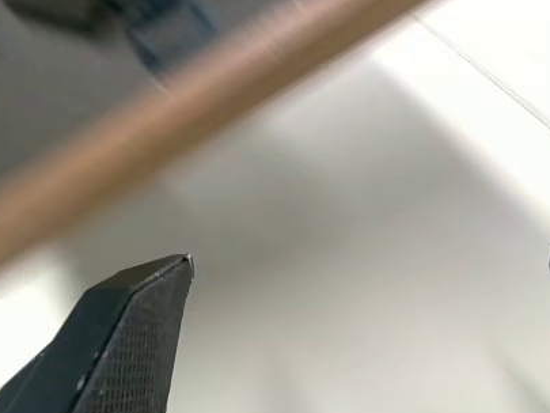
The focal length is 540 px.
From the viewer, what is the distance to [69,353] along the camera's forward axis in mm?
67

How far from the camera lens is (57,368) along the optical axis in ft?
0.214

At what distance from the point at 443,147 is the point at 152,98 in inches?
6.70

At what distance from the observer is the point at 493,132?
265 mm

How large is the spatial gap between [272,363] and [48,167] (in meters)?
0.103

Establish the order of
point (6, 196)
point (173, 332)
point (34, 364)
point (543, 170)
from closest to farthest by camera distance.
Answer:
point (34, 364), point (173, 332), point (6, 196), point (543, 170)

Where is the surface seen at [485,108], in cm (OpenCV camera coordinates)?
(11.2, -5.2, 27.6)

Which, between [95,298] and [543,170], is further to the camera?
[543,170]

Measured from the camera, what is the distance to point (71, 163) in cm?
13.4

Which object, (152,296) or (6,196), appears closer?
(152,296)

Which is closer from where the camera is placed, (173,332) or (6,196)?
(173,332)

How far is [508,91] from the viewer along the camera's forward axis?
0.283m

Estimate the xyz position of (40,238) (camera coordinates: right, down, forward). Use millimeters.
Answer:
(-60, 8, 142)

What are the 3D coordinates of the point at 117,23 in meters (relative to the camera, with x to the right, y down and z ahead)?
(-0.041, -0.048, 0.144)

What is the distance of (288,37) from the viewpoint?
0.422 feet

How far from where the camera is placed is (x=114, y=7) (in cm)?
14.5

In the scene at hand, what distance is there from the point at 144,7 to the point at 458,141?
0.573 feet

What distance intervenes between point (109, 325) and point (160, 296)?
0.018m

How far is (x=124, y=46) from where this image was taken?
14.2cm

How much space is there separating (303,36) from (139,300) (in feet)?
0.256

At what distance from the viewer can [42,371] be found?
65 mm

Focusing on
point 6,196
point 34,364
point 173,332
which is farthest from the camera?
point 6,196

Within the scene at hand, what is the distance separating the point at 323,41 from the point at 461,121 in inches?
6.46
